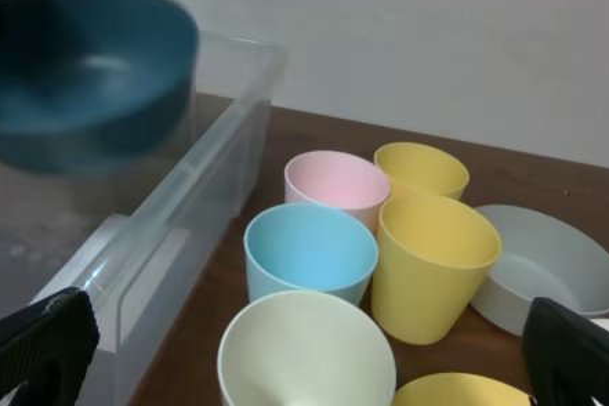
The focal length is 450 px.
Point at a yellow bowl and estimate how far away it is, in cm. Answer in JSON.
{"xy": [446, 395], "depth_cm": 23.0}
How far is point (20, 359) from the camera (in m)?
0.072
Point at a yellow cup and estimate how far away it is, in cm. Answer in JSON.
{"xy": [439, 243], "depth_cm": 32.2}
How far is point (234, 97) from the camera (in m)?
0.422
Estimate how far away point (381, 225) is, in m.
0.279
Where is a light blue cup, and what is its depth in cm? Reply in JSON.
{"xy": [311, 245], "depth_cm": 29.5}
